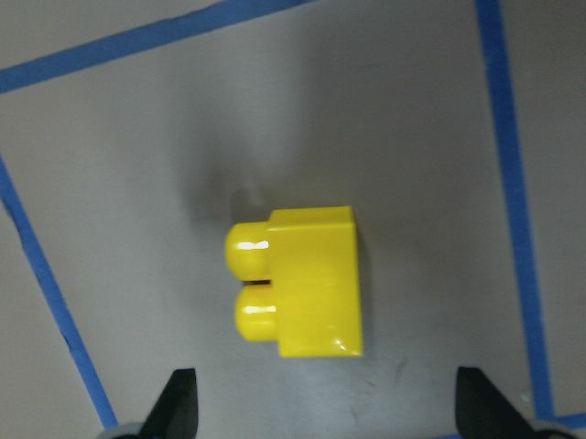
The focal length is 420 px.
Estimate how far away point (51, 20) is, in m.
0.182
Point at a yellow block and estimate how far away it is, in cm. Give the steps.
Position in the image: (304, 308)
Endpoints: (244, 287), (358, 280)
Span in pixels = √((358 - 244)² + (287 - 280)²) = 114 px
Real span ≈ 5.3 cm
Depth = focal length · real span / span in pixels = 420 · 5.3 / 114 = 19.5 cm
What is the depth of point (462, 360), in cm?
21.6
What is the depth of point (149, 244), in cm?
20.9
